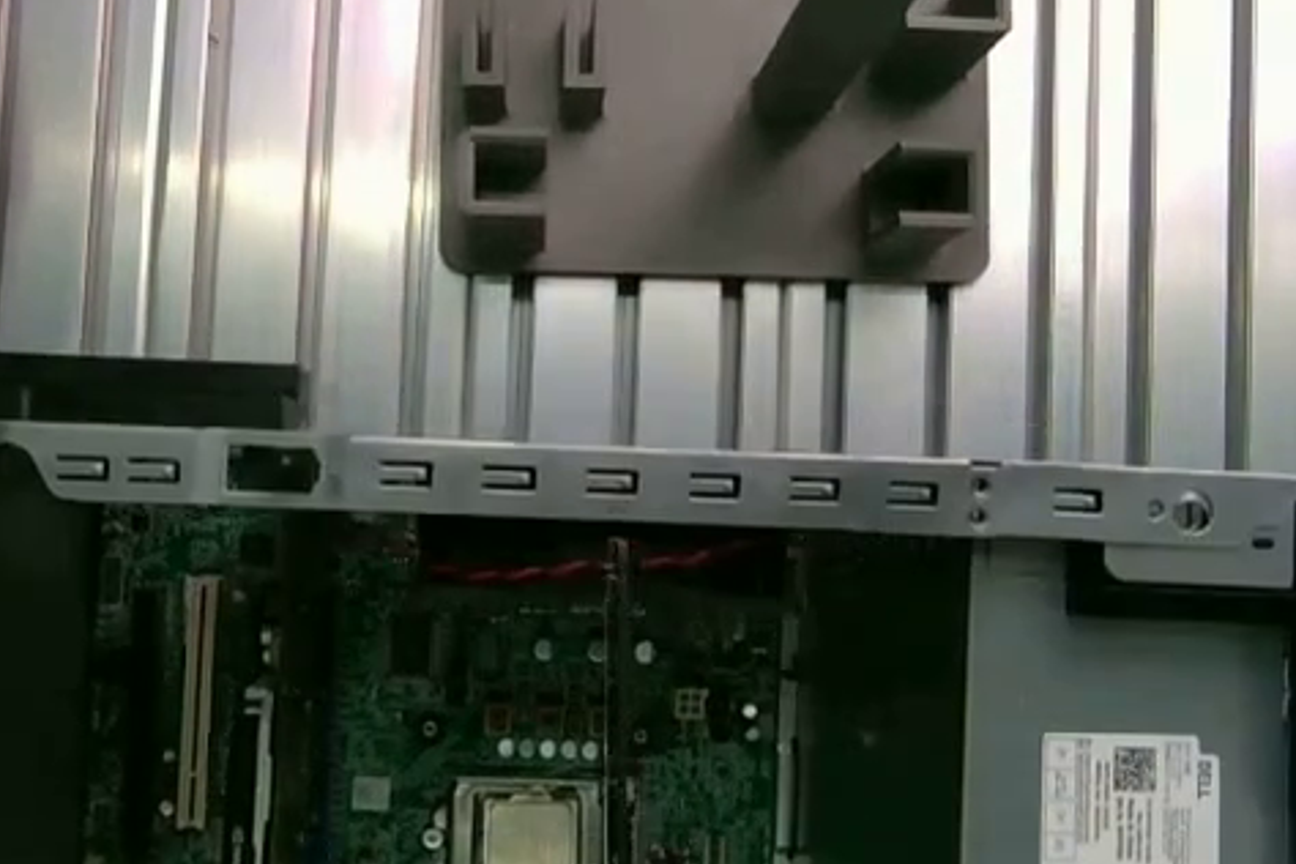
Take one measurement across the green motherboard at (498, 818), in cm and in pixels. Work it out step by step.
Real size ≈ 24.5 cm
Edges: (85, 804), (776, 828)
Size in the image = √((776 − 85)² + (828 − 804)²) = 691 px
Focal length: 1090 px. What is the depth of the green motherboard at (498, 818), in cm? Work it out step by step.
Distance from the camera = focal length × real size ÷ size in the image = 1090 × 24.5 ÷ 691 = 38.6 cm
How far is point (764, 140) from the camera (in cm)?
40.5
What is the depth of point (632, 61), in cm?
40.4
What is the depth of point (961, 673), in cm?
25.4
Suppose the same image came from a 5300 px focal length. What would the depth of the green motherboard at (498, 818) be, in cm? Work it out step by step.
Distance from the camera = focal length × real size ÷ size in the image = 5300 × 24.5 ÷ 691 = 187.9 cm
